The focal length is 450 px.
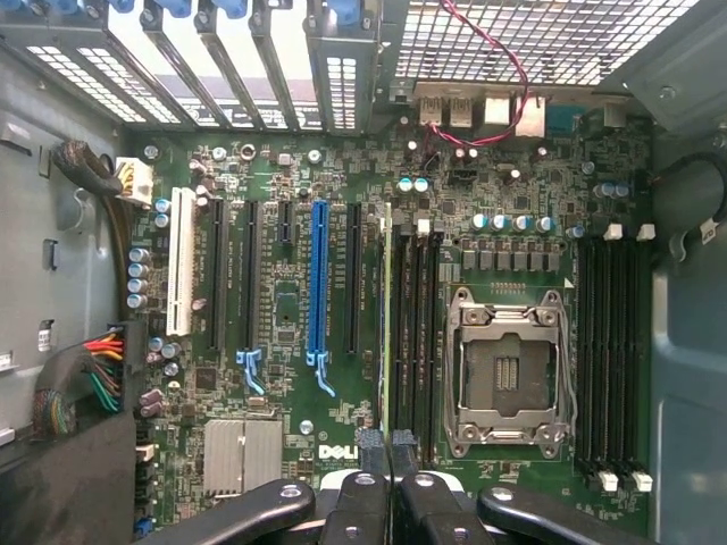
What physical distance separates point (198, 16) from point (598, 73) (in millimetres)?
196

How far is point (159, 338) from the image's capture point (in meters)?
0.27

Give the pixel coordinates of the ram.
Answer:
(387, 329)

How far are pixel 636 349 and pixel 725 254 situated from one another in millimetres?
74

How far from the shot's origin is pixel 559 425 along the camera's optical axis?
27.3cm

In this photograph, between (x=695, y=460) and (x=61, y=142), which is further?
(x=695, y=460)

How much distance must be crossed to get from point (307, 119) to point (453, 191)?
0.10 metres

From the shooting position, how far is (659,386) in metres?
0.27

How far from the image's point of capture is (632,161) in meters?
0.28

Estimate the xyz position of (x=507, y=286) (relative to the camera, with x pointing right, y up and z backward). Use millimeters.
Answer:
(90, -6, -278)

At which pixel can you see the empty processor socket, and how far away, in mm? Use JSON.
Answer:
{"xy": [500, 363], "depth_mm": 274}

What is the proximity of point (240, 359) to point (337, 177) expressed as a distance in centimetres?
12.5

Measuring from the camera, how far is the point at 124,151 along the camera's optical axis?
0.899 ft

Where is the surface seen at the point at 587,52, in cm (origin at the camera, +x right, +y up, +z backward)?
(10.8, 10.7, -21.1)

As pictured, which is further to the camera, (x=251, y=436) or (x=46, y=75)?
(x=251, y=436)

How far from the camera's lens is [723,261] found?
0.759 ft

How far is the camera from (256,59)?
189 mm

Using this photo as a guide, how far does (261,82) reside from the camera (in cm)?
21.0
